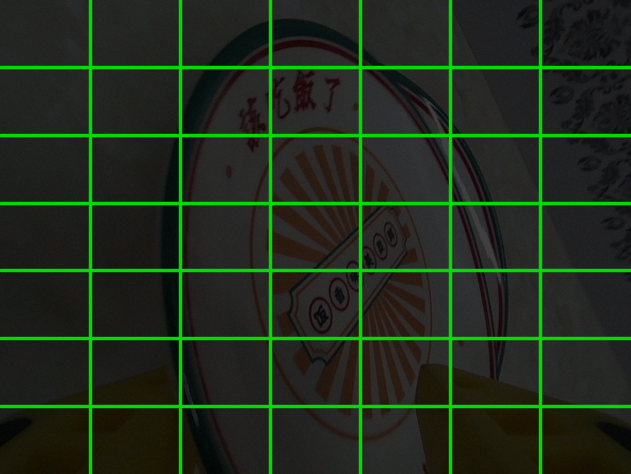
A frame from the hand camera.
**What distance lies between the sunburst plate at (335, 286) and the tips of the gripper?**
From the end effector fingertips to the sunburst plate at (335, 286) it is 6.1 cm.

